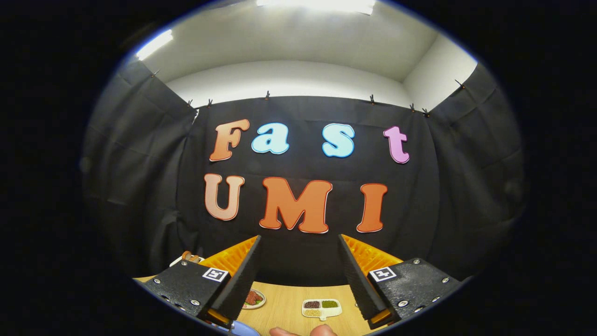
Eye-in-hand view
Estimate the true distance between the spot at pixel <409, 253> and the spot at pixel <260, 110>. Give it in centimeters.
Around 149 centimeters.

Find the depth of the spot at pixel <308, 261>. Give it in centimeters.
Around 69 centimeters.

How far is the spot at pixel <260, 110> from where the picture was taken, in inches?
Around 40 inches.

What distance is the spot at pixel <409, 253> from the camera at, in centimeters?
Around 62 centimeters.

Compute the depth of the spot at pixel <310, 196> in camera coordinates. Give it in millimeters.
Around 785 millimeters.

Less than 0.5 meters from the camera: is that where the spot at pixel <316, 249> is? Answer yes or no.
No.

